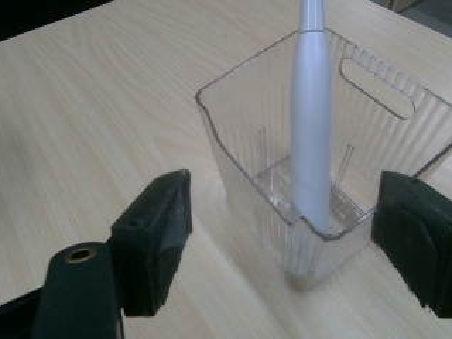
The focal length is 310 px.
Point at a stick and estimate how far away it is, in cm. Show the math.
Pixel: (310, 134)
Opposite edges: (291, 116), (331, 116)
Apparent size = 331 − 291 = 40 px
Actual size ≈ 2.2 cm
Depth = focal length × actual size ÷ apparent size = 310 × 2.2 ÷ 40 = 17.1 cm
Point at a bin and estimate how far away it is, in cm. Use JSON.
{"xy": [253, 119], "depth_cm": 21.1}
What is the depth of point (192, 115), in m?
0.306
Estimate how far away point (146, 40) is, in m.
0.382
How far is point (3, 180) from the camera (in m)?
0.268
